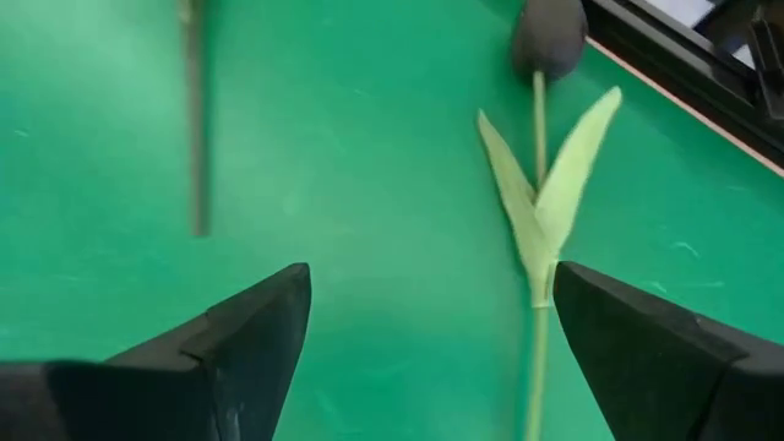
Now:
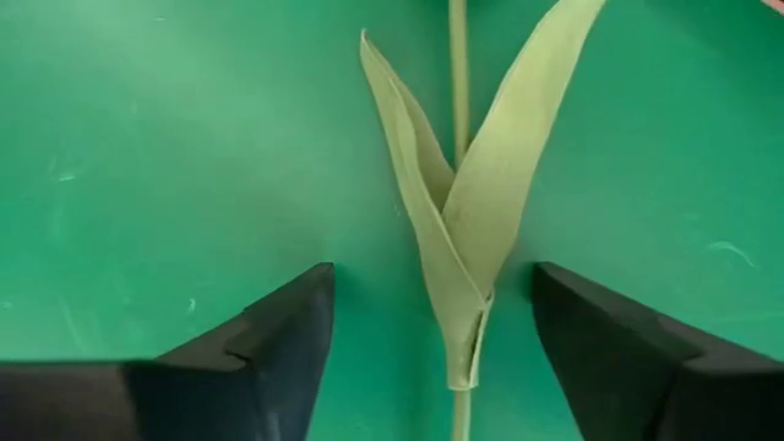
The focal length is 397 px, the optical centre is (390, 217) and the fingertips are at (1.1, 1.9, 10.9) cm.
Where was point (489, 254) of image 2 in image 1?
[558, 231]
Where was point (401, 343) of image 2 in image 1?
[500, 290]
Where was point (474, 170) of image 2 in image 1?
[549, 192]
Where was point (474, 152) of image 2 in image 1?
[549, 181]
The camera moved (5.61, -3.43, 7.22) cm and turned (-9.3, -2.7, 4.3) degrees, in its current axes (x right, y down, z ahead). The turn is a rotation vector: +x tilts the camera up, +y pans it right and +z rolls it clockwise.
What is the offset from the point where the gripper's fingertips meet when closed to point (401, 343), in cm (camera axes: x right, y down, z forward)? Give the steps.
In image 1: (500, 290)
Lens distortion: small
Corrected for the turn = (500, 290) rotated by (9.3, 2.7, -4.3) degrees = (521, 216)
Shift in y = 216 - 343 = -127 px
Pixels from centre = 216 - 217 = -1 px
Depth = (focal length · move down - pixels from centre · move ahead) / shift = (397 · (-3.43) - (-1) · 7.22) / (-127) = (-1361.71 - (-7.22)) / (-127) = -1354.49 / (-127) = 10.7 cm
Right of the camera = (x - centre x) · depth / focal length = (401 - 390) · 10.7 / 397 = 0.3 cm
Down from the camera = (y - centre y) · depth / focal length = (343 - 217) · 10.7 / 397 = 3.4 cm
Offset = (right, down, depth) - fingertips = (0.3, 3.4, 10.7) - (1.1, 1.9, 10.9) = (-0.8, 1.5, -0.2) cm
Would closing now pinch that exact spot? maybe
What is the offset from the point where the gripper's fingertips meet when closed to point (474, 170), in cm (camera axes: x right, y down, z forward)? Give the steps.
In image 1: (549, 192)
Lens distortion: small
Corrected for the turn = (549, 192) rotated by (9.3, 2.7, -4.3) degrees = (571, 112)
Shift in x = 571 - 474 = 97 px
Pixels from centre = 571 - 390 = 181 px
Depth = (focal length · move right - pixels from centre · move ahead) / shift = (397 · 5.61 - 181 · 7.22) / 97 = (2227.17 - 1306.82) / 97 = 920.35 / 97 = 9.5 cm
Right of the camera = (x - centre x) · depth / focal length = (474 - 390) · 9.5 / 397 = 2.0 cm
Down from the camera = (y - centre y) · depth / focal length = (170 - 217) · 9.5 / 397 = -1.1 cm
Offset = (right, down, depth) - fingertips = (2.0, -1.1, 9.5) - (1.1, 1.9, 10.9) = (0.9, -3.0, -1.4) cm
Would closing now pinch that exact spot? no
